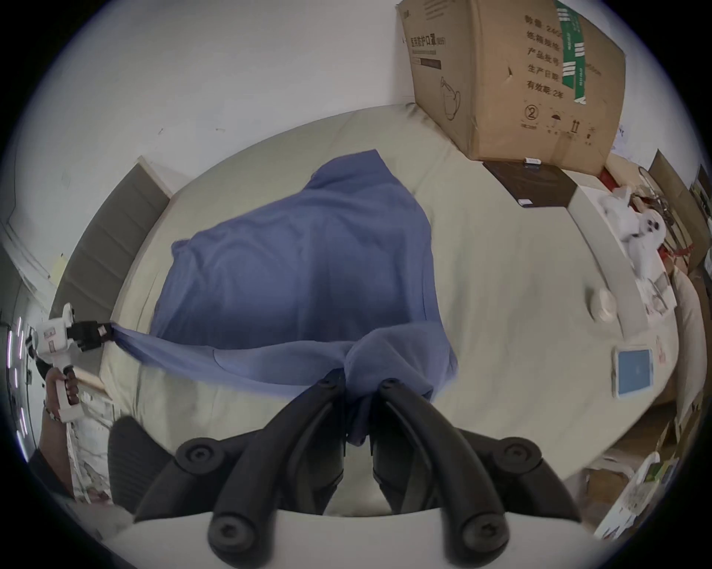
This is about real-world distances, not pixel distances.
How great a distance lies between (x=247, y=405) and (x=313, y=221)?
0.308 meters

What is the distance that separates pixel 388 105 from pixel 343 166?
0.654 m

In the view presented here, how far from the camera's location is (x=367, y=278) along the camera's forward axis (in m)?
0.271

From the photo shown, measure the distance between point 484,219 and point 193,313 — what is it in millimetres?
552

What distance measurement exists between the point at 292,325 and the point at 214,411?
20.1 centimetres

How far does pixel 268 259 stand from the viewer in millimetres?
337

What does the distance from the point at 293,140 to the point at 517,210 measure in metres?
0.764

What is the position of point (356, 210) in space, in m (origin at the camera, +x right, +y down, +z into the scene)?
(0.001, -0.122, 0.333)

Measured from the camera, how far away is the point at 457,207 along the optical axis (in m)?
0.313

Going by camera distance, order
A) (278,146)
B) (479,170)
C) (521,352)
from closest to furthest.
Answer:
(521,352), (479,170), (278,146)

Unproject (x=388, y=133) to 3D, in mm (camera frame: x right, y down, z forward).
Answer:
(96, -439, 506)

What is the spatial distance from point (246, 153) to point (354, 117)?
0.509 meters

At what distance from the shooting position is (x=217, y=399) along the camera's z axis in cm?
24.9

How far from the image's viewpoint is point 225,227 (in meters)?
0.421

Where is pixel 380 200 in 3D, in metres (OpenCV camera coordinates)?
(0.042, -0.140, 0.332)

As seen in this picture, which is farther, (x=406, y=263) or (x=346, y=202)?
(x=346, y=202)

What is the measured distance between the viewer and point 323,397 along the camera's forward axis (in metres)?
0.076

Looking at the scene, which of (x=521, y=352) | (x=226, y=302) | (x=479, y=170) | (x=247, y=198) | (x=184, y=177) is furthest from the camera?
(x=184, y=177)

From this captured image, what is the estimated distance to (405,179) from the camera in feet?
1.227

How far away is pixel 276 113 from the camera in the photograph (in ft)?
2.303

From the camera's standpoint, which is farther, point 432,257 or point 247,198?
point 247,198

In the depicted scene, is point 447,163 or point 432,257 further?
point 447,163

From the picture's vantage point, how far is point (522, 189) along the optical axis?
0.302 meters
